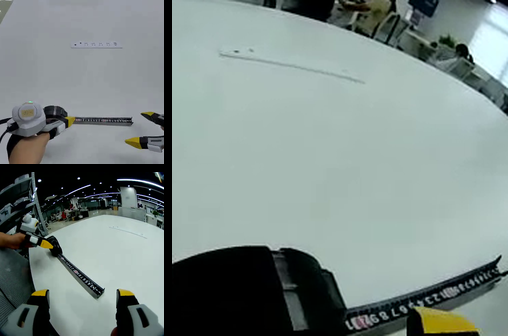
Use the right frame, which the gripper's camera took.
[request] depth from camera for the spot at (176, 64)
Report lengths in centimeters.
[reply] about 32.5 cm
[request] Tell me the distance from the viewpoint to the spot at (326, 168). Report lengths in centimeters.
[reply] about 28.6 cm
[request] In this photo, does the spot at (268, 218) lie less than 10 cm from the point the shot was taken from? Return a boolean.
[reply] false
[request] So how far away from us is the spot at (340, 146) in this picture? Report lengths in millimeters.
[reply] about 335 mm
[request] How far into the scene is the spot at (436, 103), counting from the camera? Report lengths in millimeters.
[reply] about 748 mm
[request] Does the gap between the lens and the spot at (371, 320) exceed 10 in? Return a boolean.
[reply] false
